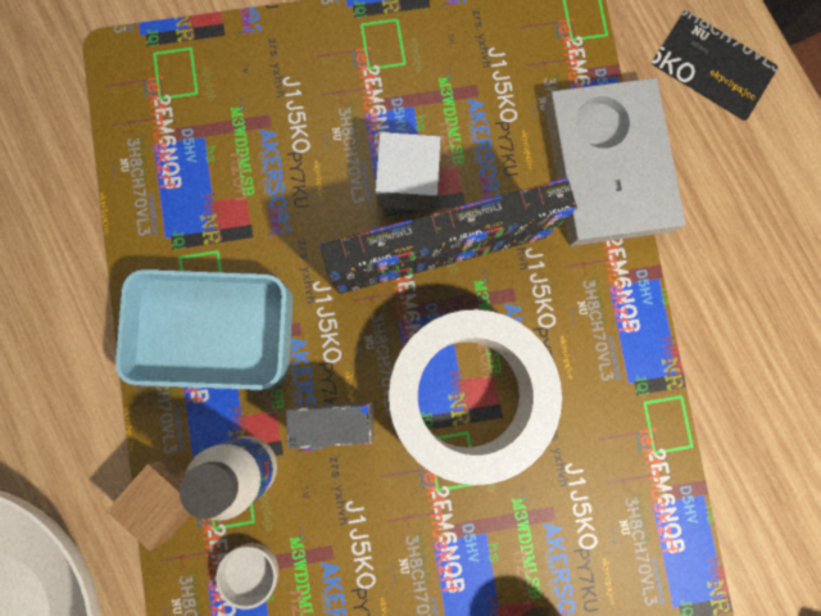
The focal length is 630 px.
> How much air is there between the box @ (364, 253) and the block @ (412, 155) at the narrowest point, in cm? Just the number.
2
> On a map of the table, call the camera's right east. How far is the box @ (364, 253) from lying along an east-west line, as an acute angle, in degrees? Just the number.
16
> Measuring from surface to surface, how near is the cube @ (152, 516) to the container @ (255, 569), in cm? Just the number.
4
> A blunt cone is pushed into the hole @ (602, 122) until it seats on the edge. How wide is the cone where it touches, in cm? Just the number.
4
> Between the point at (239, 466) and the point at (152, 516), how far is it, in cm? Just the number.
8
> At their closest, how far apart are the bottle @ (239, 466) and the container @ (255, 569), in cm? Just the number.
3
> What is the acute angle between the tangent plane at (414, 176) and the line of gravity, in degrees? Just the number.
90
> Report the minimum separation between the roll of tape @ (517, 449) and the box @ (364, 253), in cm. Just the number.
4
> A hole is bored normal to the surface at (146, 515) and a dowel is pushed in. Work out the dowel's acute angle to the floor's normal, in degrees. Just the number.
0
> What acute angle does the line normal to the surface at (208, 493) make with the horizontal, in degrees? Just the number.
90
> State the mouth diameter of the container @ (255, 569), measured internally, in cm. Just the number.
4
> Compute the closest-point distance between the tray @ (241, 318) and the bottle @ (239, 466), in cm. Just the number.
3
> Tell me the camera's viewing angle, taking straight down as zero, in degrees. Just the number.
6
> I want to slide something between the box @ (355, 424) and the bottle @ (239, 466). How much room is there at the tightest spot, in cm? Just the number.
2
